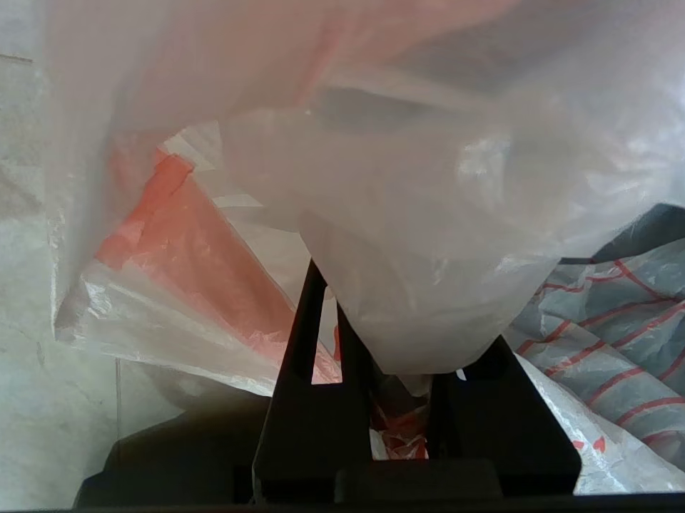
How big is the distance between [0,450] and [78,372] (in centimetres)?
15.9

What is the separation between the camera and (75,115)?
30.2 cm

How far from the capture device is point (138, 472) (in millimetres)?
483

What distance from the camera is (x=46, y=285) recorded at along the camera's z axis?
38.7 cm

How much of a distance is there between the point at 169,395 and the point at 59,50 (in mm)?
355

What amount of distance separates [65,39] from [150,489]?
1.365ft

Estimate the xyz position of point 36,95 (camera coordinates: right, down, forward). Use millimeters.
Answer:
(-201, -106, 299)

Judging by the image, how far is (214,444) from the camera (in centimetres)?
49.4

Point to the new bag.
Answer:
(424,285)

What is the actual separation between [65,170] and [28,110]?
45 millimetres

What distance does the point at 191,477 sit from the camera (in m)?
0.462

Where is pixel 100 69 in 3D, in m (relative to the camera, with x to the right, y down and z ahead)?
(-0.152, -0.117, 0.286)

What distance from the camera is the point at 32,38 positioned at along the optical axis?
10.98 inches

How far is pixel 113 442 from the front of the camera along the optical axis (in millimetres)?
529

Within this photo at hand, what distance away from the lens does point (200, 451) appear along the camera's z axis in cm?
49.0

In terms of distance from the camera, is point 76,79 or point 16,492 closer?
point 76,79

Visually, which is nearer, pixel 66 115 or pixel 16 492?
pixel 66 115

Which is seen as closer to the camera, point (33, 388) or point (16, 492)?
point (33, 388)
